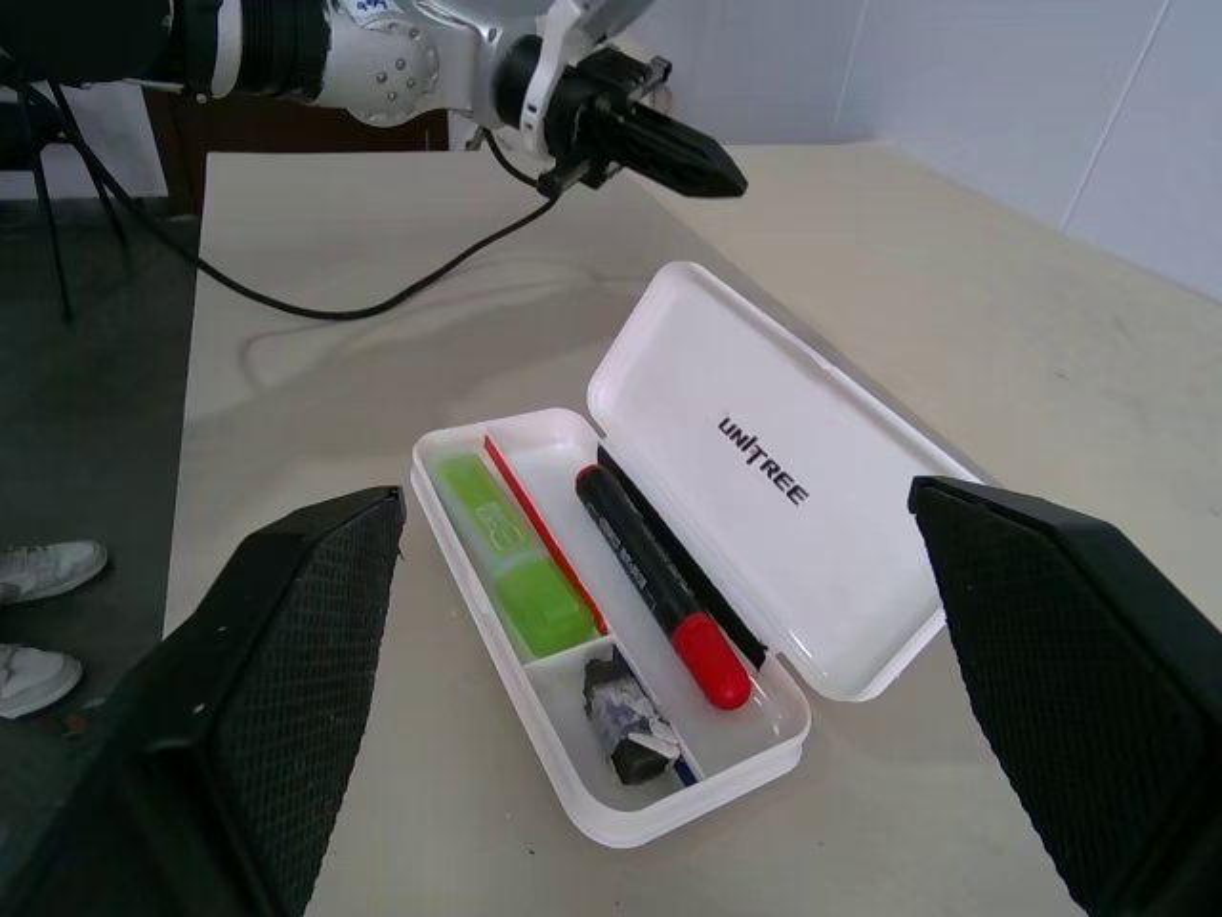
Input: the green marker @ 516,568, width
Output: Somewhere near 2.6 centimeters.
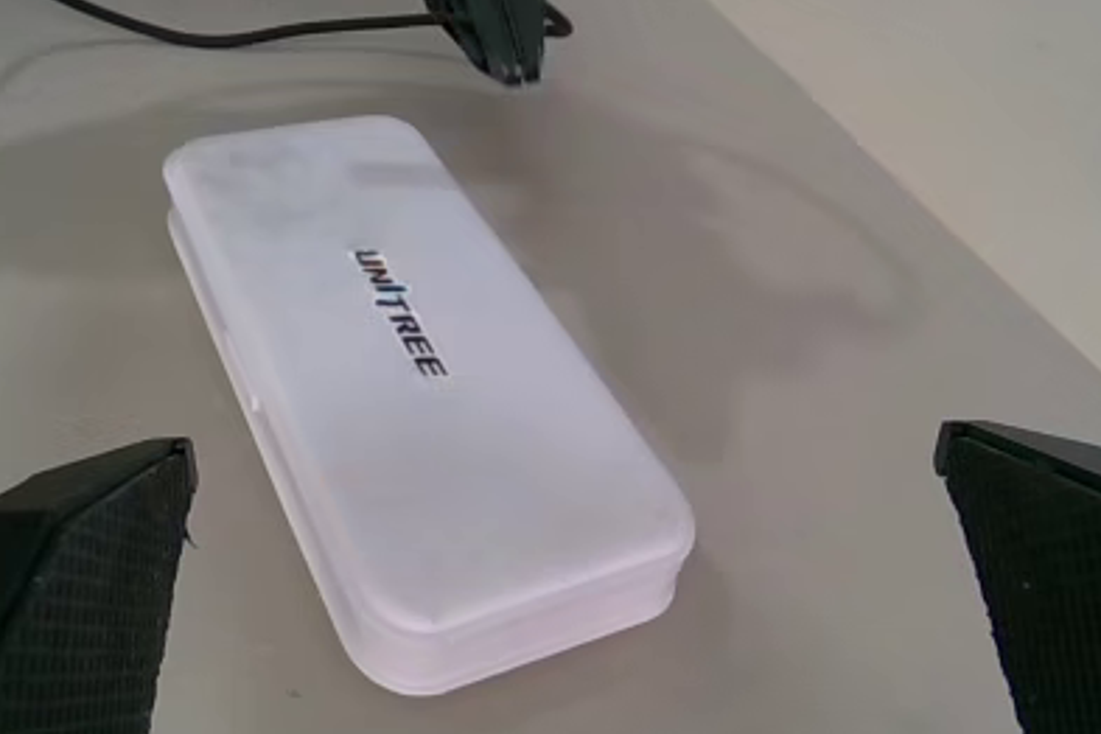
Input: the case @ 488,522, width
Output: Somewhere near 8.6 centimeters.
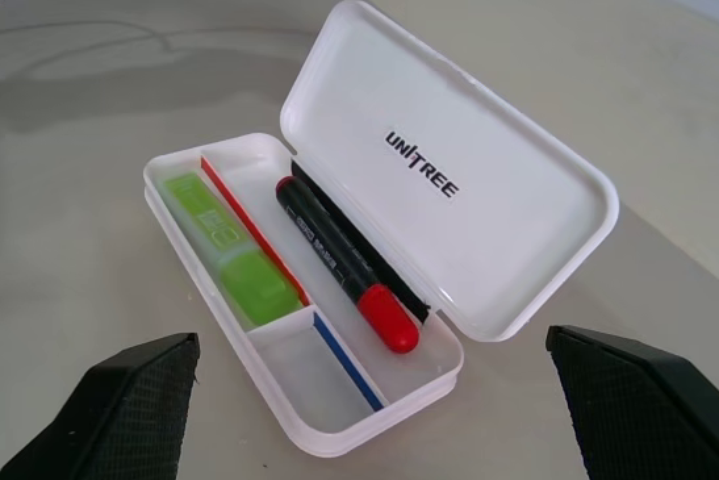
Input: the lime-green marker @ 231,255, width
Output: Somewhere near 2.7 centimeters.
